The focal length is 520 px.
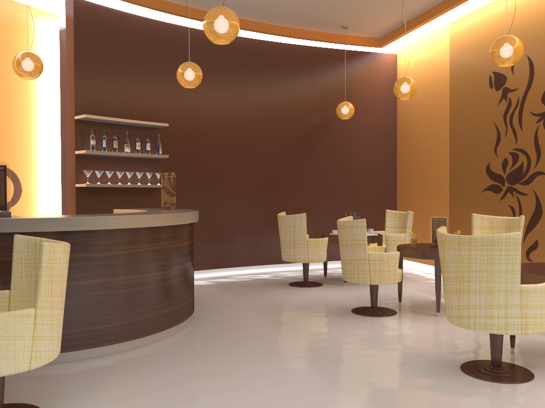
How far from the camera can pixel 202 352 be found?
4120 mm

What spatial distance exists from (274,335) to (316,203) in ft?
14.8

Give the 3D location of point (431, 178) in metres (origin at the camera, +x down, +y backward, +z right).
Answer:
(-0.42, -8.43, 2.57)

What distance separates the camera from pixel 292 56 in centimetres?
869

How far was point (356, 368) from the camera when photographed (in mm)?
3746

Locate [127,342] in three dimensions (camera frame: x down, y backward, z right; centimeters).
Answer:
(112, -416, -117)

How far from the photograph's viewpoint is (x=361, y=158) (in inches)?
362

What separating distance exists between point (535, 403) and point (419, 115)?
6.28 meters

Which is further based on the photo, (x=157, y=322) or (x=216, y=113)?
(x=216, y=113)

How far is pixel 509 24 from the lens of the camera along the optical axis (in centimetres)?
676

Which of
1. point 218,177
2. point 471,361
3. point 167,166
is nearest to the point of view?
point 471,361

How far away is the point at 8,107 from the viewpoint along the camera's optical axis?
6.61m

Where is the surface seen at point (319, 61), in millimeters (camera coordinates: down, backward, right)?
(-2440, -8887, 799)

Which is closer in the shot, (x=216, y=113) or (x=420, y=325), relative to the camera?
(x=420, y=325)

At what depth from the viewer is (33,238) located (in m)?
3.19

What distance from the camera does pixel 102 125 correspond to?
687 cm

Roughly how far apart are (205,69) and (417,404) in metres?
6.16

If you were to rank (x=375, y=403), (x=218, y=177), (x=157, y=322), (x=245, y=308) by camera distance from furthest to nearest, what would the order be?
(x=218, y=177)
(x=245, y=308)
(x=157, y=322)
(x=375, y=403)

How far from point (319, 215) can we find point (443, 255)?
5.31m

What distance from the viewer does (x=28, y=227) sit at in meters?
3.67

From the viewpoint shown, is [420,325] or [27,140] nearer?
[420,325]

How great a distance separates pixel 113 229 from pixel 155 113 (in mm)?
3769

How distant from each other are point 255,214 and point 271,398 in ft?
17.6
